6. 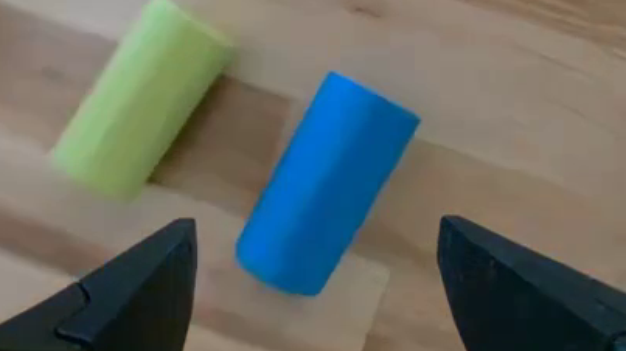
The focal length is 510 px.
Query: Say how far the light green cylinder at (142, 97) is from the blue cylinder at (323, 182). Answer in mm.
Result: 59 millimeters.
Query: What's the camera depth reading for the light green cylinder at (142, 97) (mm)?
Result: 145 millimeters.
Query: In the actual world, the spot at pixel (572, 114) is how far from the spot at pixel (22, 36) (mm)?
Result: 183 millimeters.
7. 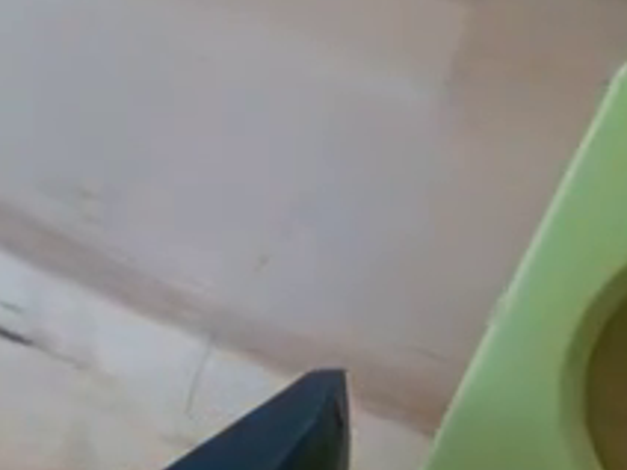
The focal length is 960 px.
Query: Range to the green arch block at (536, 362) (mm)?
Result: 108 millimeters.
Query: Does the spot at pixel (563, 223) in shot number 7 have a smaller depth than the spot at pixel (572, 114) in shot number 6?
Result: Yes.
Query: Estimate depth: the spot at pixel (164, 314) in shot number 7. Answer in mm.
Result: 156 millimeters.
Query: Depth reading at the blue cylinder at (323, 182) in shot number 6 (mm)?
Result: 145 millimeters.
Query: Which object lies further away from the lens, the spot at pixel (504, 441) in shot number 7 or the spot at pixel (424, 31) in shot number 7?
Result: The spot at pixel (424, 31) in shot number 7.
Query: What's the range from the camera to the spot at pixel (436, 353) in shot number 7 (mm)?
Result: 139 millimeters.
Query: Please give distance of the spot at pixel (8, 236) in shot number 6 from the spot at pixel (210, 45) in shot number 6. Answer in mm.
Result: 108 millimeters.
